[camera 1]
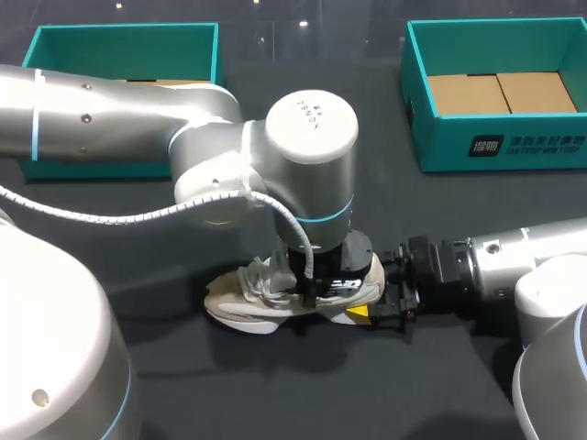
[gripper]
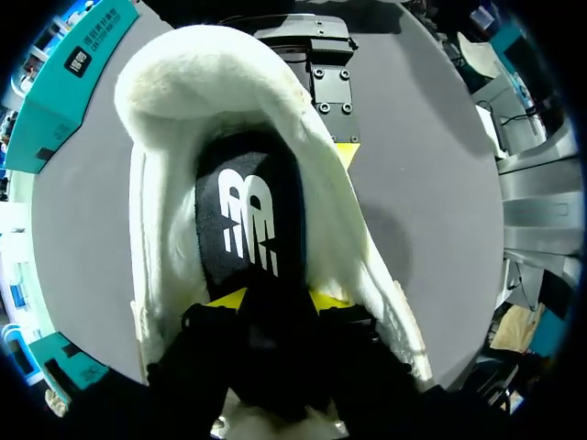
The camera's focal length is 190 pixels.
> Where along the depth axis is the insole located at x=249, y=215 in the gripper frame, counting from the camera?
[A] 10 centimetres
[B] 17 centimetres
[A] 10 centimetres
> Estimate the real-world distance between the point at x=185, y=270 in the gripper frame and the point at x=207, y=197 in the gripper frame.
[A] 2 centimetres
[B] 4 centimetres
[B] 4 centimetres
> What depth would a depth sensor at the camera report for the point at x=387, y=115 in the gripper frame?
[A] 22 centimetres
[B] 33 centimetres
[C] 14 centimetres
[C] 14 centimetres
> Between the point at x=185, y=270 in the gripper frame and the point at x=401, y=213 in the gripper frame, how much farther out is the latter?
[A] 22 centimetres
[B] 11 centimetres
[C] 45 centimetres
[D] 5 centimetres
[D] 5 centimetres
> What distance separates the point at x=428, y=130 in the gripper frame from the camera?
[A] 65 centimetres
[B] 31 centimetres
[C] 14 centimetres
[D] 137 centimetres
[C] 14 centimetres
